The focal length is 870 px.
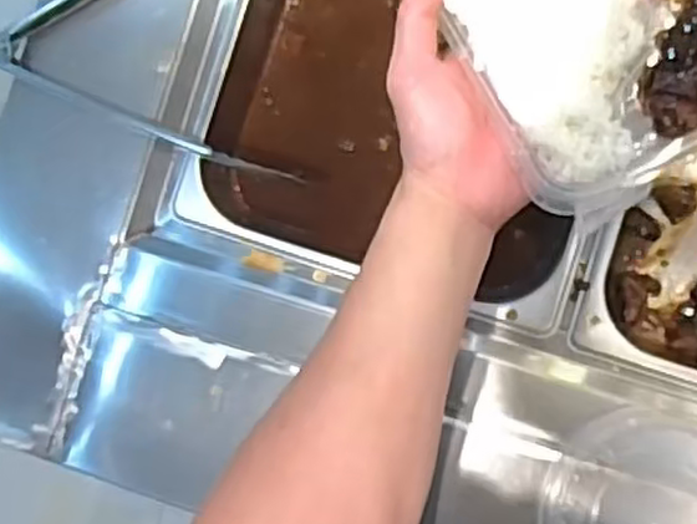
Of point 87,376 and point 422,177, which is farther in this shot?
point 87,376

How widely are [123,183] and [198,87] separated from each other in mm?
97

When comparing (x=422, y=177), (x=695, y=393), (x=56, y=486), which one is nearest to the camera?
(x=422, y=177)

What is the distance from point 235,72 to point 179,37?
52mm

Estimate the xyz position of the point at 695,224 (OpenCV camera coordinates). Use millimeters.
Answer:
(272, -30, 679)

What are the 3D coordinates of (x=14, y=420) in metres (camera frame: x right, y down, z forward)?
(-0.262, 0.124, 0.696)

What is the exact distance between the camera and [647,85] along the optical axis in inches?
16.80

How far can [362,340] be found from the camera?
1.417 feet

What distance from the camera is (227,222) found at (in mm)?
703

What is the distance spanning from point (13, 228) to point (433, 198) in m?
0.398

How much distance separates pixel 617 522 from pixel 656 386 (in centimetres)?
10.0

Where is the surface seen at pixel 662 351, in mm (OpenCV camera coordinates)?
(238, 68, 656)

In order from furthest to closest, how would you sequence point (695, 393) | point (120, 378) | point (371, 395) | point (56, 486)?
1. point (56, 486)
2. point (120, 378)
3. point (695, 393)
4. point (371, 395)

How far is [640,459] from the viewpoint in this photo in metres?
0.622

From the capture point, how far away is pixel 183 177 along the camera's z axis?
698mm

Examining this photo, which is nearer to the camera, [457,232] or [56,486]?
[457,232]

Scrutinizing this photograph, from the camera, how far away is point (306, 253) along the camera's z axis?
0.700m

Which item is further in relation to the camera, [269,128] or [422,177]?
[269,128]

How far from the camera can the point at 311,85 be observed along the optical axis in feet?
2.395

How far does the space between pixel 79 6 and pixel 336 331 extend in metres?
0.409

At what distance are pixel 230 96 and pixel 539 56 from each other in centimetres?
32.6

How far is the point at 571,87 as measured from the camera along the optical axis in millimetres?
446

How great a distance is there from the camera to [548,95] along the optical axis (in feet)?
1.479
